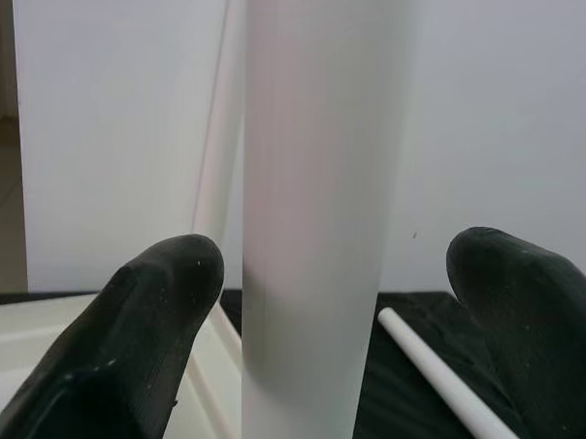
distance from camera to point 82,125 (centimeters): 41.1
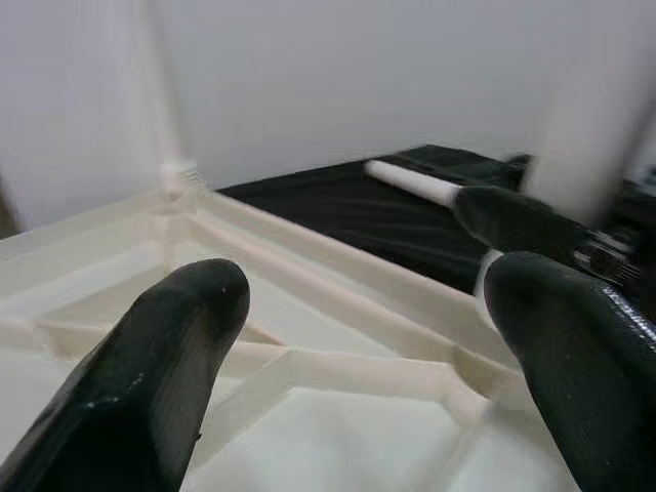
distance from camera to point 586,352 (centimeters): 6.8
